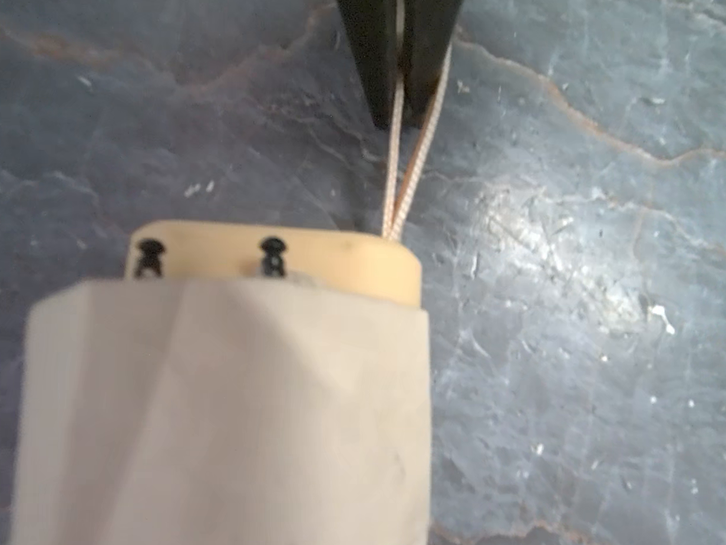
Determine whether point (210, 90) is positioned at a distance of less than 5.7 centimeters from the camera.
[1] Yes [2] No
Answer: [2]
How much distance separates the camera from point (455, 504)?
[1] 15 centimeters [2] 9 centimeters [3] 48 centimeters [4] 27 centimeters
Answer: [2]
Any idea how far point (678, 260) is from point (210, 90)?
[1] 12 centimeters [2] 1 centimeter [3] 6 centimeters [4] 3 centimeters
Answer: [1]
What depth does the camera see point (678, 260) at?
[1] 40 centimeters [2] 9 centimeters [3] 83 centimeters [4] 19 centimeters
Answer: [2]
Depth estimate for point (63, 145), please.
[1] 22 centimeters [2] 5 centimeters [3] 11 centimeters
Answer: [3]
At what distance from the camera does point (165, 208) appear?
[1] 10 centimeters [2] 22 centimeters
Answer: [1]
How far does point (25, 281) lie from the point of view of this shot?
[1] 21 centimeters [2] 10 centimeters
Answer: [2]
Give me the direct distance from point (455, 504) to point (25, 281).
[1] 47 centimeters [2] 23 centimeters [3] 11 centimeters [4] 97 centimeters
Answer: [3]
